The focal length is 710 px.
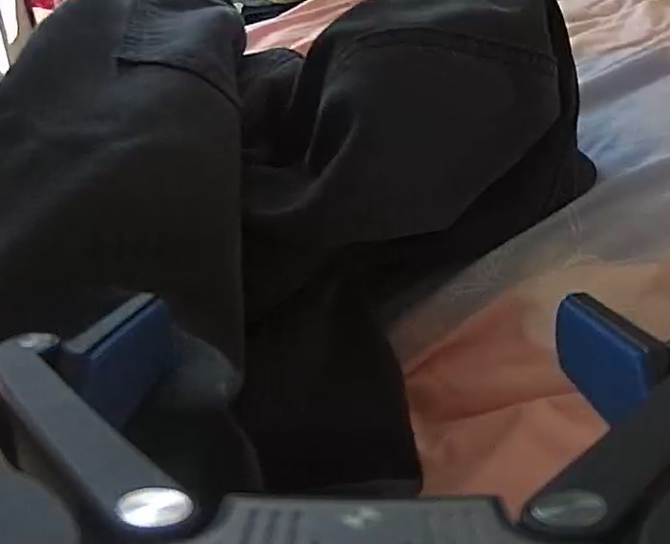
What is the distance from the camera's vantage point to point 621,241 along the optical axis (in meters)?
0.297

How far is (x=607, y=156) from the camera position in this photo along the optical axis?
35.6 cm

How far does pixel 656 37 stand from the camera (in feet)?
1.446

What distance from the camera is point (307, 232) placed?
9.63 inches

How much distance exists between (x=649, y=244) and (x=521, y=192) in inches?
2.51

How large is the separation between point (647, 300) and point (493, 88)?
106 millimetres

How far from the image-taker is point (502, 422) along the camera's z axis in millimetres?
251

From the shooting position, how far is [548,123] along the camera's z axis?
291 millimetres

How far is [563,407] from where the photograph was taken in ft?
0.806

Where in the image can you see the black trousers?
(278, 128)

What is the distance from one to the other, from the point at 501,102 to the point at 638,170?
0.348 feet

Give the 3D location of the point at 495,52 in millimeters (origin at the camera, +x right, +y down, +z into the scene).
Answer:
(64, -87, 269)

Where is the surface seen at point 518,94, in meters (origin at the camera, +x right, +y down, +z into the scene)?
(0.074, -0.071, 0.274)

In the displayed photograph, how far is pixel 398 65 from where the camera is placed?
0.842ft
